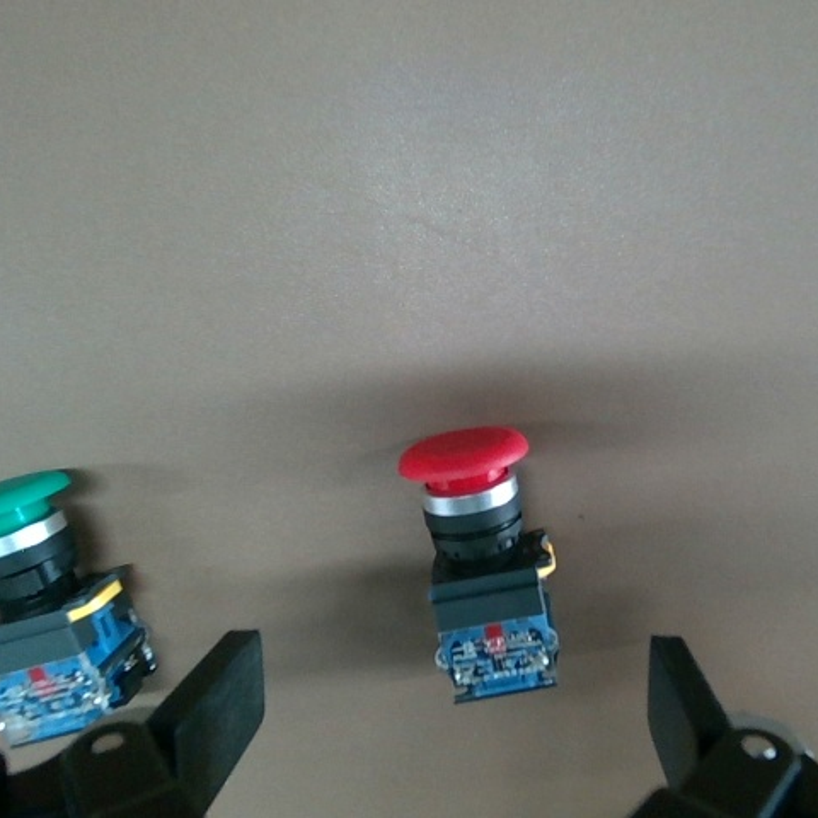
Q: does the gripper's pointing line pass within 3 cm of the red cap at (464, 460)
A) Yes
B) No
A: B)
Q: Is the red cap at (464, 460) still farther away than 2 cm along the line the tool tip is pointing?
A) No
B) Yes
A: B)
